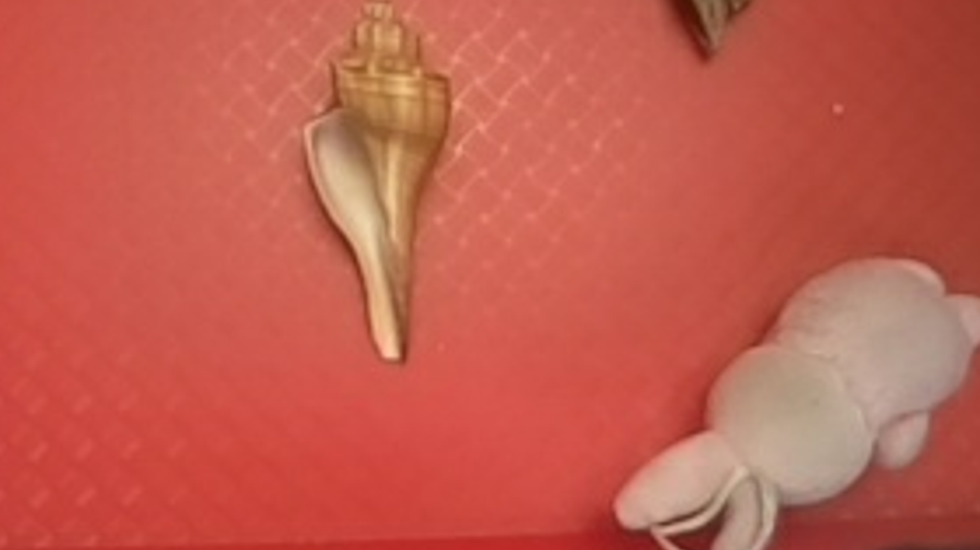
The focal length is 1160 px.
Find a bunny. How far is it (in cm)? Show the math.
Location: (869, 348)
Opposite edges: (738, 355), (862, 469)
Apparent size = √((862 - 738)² + (469 - 355)²) = 168 px
True size ≈ 3.6 cm
Distance = focal length × true size / apparent size = 1160 × 3.6 / 168 = 24.9 cm
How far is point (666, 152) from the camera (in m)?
0.290
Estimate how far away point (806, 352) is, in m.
0.256
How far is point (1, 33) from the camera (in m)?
0.289
